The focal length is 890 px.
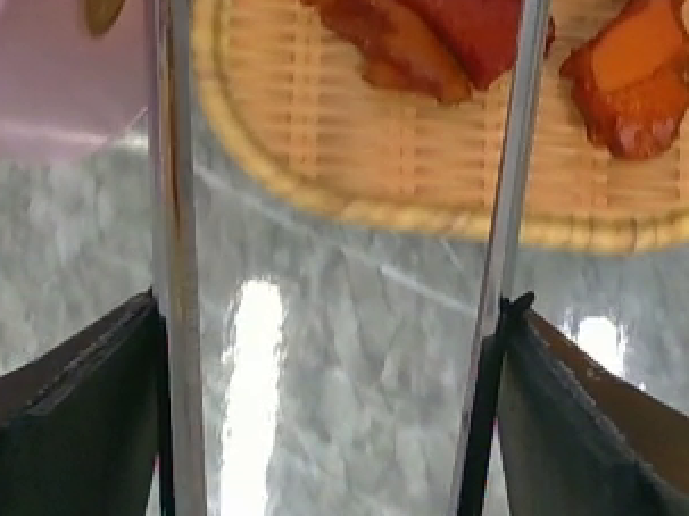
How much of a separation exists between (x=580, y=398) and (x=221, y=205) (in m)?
0.228

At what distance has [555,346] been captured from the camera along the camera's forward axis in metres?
0.119

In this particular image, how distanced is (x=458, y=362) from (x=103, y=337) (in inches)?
8.21

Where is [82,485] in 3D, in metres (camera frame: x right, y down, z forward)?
(-0.031, 0.027, 0.107)

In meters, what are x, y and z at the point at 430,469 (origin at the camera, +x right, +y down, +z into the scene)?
(0.031, 0.075, 0.321)

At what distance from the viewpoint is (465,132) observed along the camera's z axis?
294 millimetres

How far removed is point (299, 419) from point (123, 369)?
203 millimetres

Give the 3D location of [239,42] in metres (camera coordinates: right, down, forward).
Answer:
(-0.034, -0.071, 0.288)

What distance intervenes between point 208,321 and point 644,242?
15.2 centimetres

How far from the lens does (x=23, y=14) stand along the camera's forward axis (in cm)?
18.4

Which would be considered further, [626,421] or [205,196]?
[205,196]

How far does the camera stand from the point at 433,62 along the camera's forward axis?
0.279 metres

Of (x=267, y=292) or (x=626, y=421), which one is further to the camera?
(x=267, y=292)

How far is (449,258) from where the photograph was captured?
31.2 cm

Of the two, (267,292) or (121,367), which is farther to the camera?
(267,292)

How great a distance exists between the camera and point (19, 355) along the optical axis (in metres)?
0.324

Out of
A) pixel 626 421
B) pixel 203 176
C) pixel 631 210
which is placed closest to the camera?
pixel 626 421

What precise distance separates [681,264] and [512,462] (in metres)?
0.203

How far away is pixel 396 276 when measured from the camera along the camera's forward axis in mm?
314

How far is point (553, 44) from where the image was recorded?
0.963ft

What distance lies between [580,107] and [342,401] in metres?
0.131

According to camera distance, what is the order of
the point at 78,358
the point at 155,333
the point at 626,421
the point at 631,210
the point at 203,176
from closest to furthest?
the point at 626,421
the point at 78,358
the point at 155,333
the point at 631,210
the point at 203,176

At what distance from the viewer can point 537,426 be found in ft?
0.372
